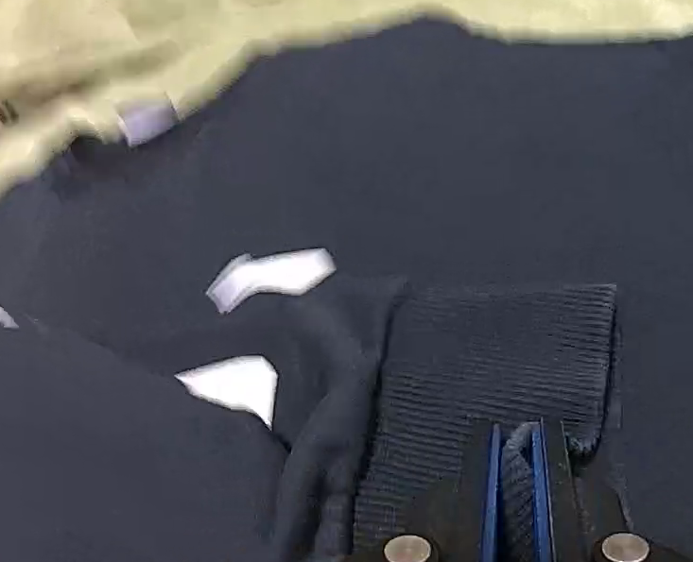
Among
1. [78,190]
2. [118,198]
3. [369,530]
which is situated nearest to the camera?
[369,530]

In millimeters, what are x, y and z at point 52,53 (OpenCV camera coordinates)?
(-277, -195, 448)

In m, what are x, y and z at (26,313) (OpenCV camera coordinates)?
(-0.153, 0.014, 0.245)

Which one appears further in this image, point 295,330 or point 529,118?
point 529,118

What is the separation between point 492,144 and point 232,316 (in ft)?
0.349

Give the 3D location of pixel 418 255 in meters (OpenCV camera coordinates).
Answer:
(0.022, -0.008, 0.175)

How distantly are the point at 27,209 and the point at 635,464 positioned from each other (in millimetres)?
343

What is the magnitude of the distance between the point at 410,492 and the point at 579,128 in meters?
0.135

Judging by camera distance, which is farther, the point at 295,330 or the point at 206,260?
the point at 206,260

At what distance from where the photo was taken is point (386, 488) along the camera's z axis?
0.130m

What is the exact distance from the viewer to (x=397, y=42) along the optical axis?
0.265 metres

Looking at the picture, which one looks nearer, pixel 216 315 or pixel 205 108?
pixel 216 315

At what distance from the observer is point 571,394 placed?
0.408 ft

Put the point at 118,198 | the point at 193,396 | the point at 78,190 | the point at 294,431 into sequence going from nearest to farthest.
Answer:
1. the point at 294,431
2. the point at 193,396
3. the point at 118,198
4. the point at 78,190

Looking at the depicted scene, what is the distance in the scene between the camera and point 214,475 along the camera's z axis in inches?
5.96

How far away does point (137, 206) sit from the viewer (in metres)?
0.261

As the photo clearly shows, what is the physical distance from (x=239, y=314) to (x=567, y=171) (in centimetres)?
11.5

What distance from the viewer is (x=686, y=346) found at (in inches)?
4.78

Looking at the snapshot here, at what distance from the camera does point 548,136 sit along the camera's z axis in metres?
0.189

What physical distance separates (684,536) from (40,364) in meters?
0.226

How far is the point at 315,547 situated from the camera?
0.128m

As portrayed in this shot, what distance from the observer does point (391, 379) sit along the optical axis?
0.149 m

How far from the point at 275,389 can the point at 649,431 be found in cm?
9.9
